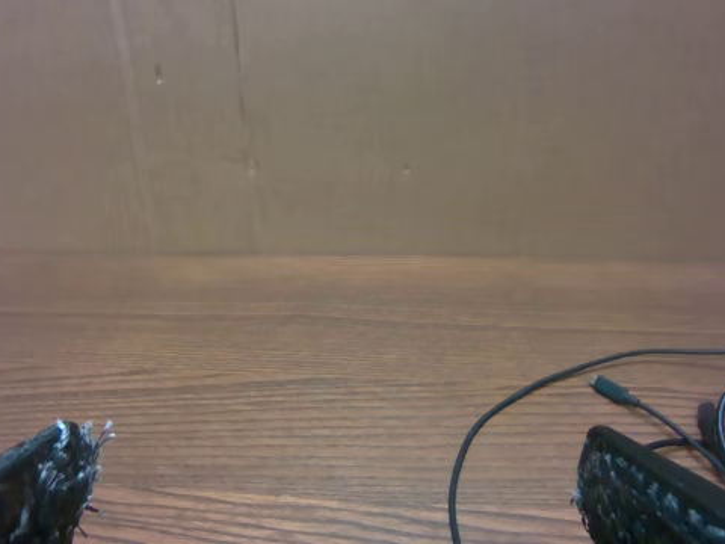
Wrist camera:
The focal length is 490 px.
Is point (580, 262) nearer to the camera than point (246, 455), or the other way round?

point (246, 455)

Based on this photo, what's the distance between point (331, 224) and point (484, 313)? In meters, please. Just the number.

0.232

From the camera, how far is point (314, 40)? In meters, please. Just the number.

0.541

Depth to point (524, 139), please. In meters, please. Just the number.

0.573

